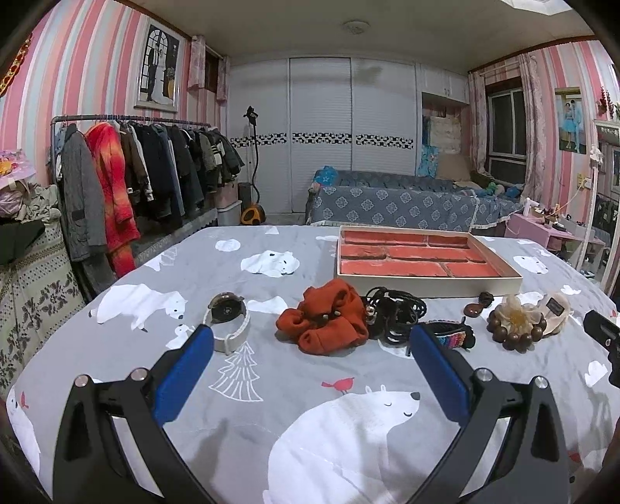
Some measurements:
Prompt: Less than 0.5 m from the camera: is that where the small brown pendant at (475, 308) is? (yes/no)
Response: yes

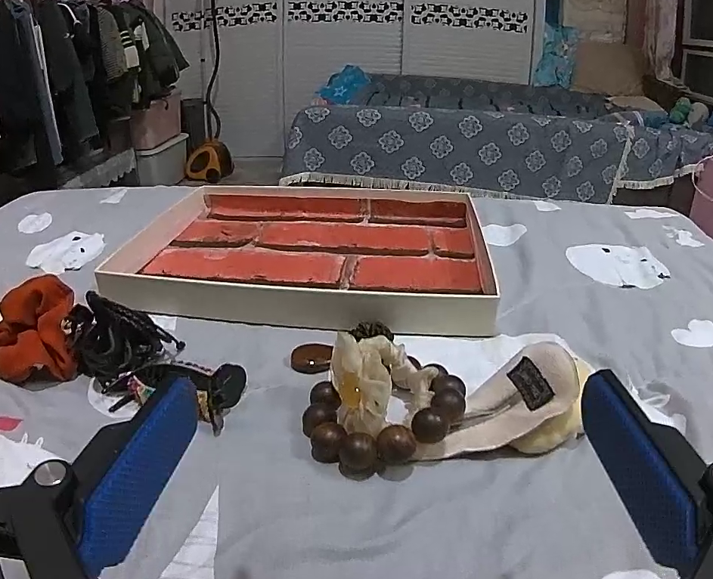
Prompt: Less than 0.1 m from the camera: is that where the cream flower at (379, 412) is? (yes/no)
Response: no

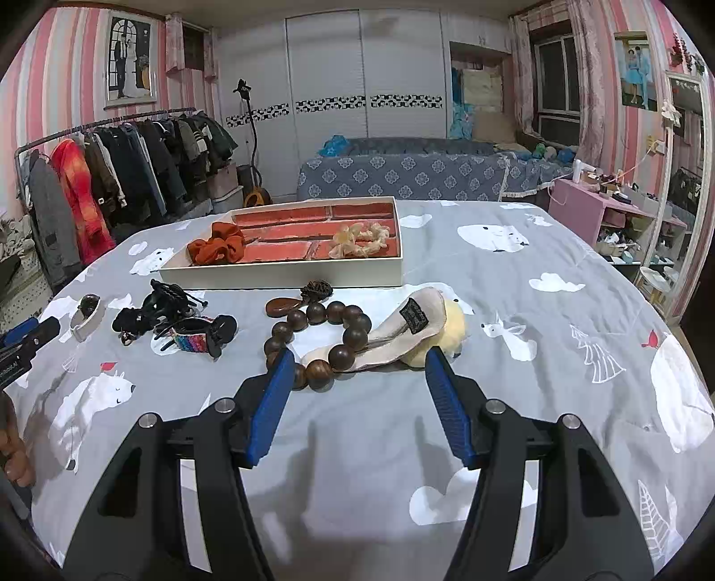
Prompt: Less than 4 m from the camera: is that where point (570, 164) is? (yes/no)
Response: yes

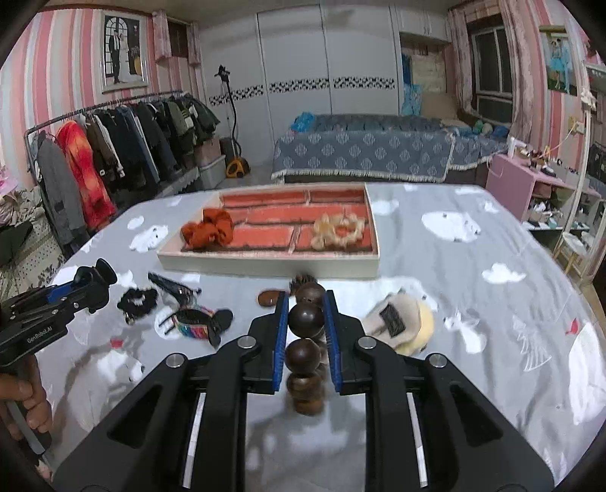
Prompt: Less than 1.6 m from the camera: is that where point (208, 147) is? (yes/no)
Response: no

